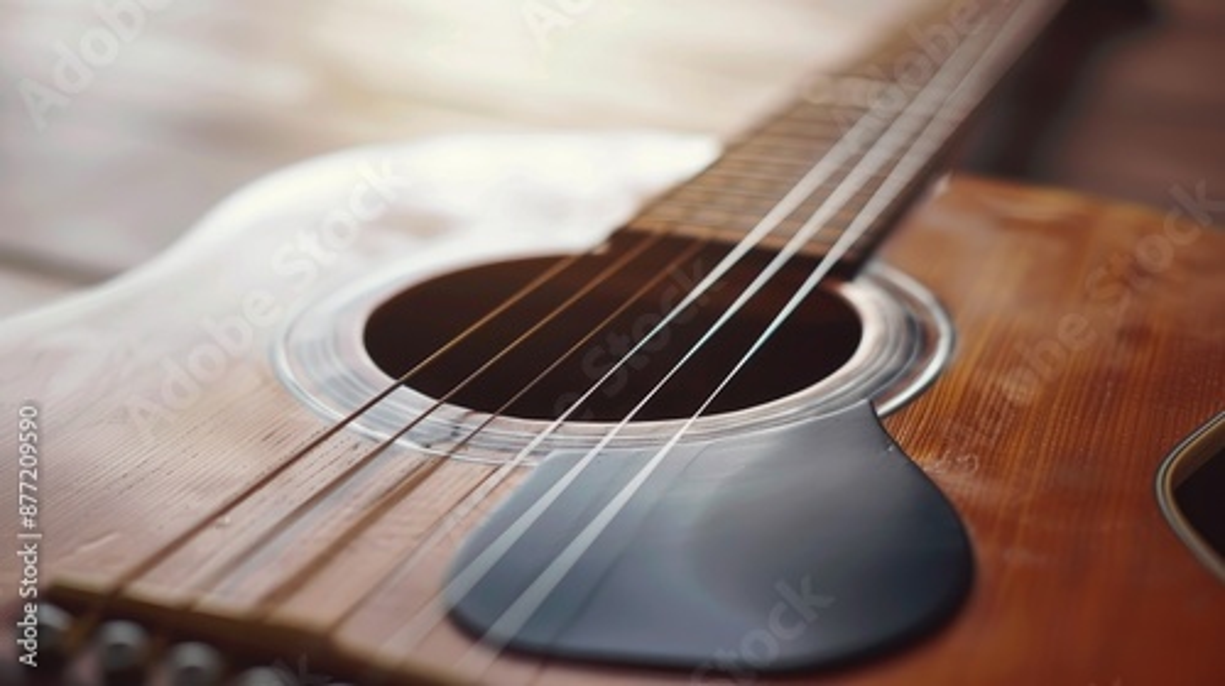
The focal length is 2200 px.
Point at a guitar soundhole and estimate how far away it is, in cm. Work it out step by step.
Position in the image: (611, 336)
Edges: (366, 341), (861, 331)
Apparent size = √((861 − 366)² + (341 − 331)²) = 495 px
True size ≈ 10.0 cm
Depth = focal length × true size / apparent size = 2200 × 10.0 / 495 = 44.4 cm
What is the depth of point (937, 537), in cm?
34.7
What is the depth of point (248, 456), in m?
0.371
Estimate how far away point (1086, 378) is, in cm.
40.6
